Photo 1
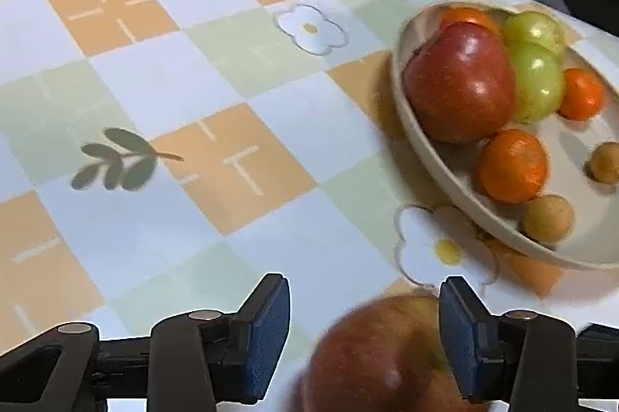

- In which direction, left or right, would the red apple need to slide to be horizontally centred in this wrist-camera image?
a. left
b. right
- a.
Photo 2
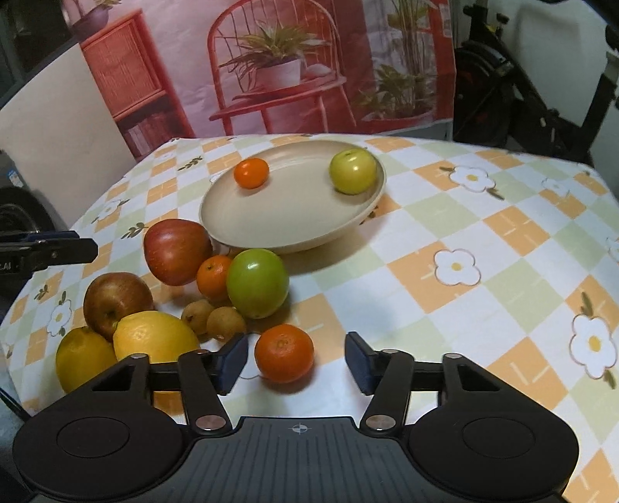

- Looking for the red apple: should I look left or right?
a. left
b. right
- a.
